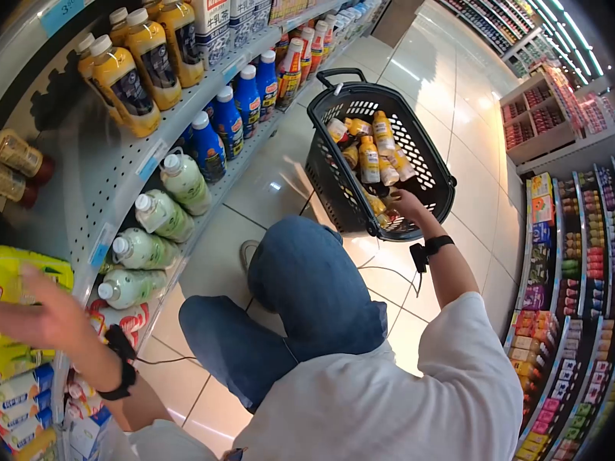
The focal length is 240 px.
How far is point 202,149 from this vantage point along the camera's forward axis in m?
0.504

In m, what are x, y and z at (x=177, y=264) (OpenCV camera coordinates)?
(-0.379, 0.099, 0.615)

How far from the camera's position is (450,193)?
647 mm

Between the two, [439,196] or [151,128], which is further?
[439,196]

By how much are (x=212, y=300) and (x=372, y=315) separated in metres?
0.437

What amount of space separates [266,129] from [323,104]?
10.11 inches

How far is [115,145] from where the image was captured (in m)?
0.310

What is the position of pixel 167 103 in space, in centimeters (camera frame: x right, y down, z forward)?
(-24.5, -23.0, 32.3)

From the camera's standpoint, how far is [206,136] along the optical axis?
0.478 metres

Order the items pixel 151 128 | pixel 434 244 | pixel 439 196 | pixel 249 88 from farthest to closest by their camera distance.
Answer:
pixel 439 196 → pixel 249 88 → pixel 434 244 → pixel 151 128

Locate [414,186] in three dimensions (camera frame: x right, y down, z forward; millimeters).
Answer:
(386, -161, 786)

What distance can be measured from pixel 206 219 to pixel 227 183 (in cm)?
13.0

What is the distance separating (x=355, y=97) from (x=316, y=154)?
265 millimetres

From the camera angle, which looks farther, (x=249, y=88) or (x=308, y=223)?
(x=249, y=88)

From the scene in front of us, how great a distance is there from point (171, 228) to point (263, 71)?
1.575 feet

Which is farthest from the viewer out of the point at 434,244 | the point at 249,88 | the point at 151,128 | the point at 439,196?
the point at 439,196

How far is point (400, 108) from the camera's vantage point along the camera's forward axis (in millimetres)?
675

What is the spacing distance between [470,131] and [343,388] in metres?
1.878

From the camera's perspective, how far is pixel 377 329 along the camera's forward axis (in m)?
0.456

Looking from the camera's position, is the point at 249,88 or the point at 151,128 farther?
the point at 249,88

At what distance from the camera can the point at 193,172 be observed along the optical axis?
443 millimetres

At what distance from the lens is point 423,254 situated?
0.493m

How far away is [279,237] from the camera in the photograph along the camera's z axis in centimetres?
37.4
